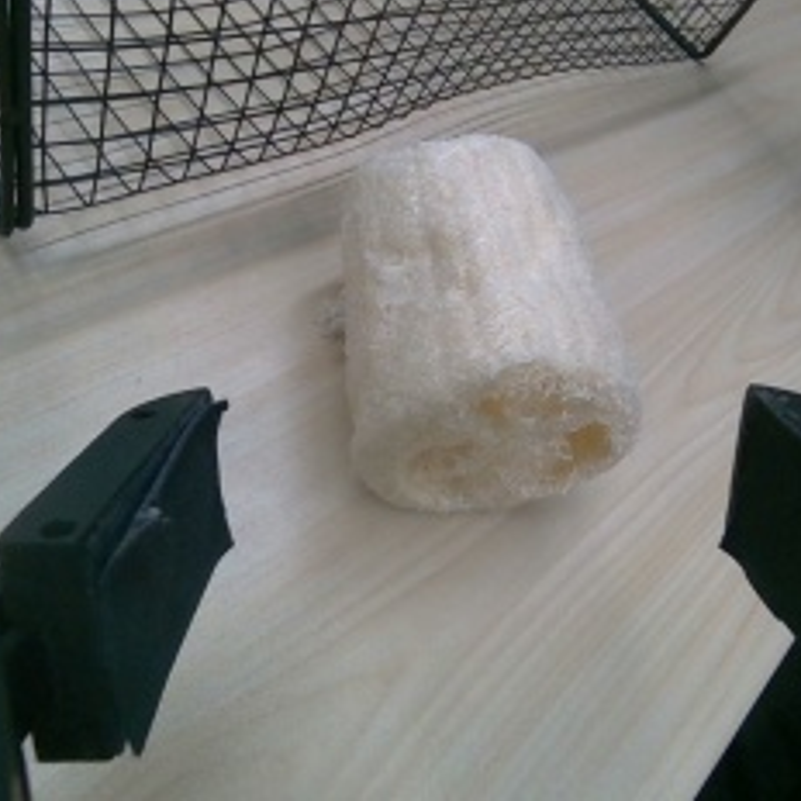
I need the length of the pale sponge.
0.091 metres end to end.
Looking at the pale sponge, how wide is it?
My estimate is 0.058 metres.
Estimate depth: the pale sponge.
The camera is 0.147 metres from the pale sponge.
